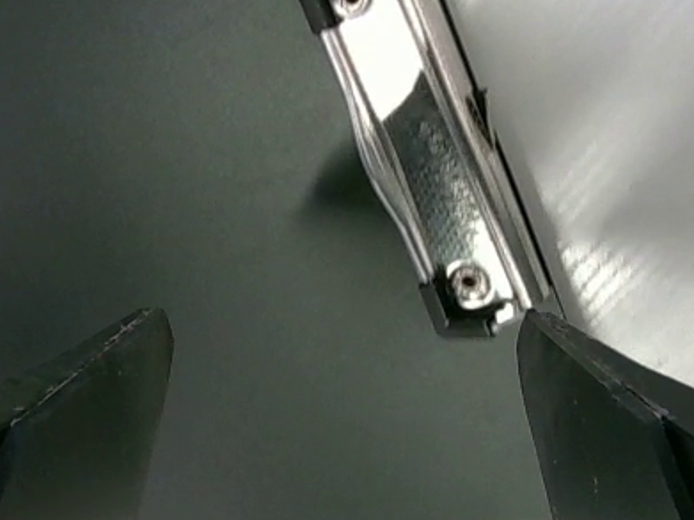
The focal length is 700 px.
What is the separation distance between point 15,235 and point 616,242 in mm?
179

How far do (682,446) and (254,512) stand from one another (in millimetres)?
192

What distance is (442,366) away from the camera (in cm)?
19.2

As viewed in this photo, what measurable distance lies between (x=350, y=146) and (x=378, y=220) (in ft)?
0.066

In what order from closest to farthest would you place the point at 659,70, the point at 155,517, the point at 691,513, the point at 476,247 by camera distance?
the point at 691,513 → the point at 659,70 → the point at 476,247 → the point at 155,517

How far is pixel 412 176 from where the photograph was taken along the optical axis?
163 mm

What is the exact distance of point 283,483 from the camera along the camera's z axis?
234 millimetres

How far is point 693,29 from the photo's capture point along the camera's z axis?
0.136 metres

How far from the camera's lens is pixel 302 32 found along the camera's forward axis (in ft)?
0.532

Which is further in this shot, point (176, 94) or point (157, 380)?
point (176, 94)

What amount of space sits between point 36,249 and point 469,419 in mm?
143

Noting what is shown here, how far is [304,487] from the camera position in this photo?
0.758ft

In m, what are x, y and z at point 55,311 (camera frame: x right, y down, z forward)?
(-0.096, 0.017, 0.231)

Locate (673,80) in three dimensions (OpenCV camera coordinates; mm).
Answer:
(67, -37, 142)

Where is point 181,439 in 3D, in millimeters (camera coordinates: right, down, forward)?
(-57, 61, 242)

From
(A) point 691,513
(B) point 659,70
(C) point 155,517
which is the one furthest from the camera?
(C) point 155,517

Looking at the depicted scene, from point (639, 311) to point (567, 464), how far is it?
0.061m

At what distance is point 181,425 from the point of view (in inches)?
9.40

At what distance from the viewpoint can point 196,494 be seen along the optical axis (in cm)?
25.3

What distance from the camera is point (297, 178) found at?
0.179 meters

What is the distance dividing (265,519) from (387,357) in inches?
3.50

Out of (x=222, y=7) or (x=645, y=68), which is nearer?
(x=645, y=68)

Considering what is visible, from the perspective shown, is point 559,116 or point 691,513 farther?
point 559,116
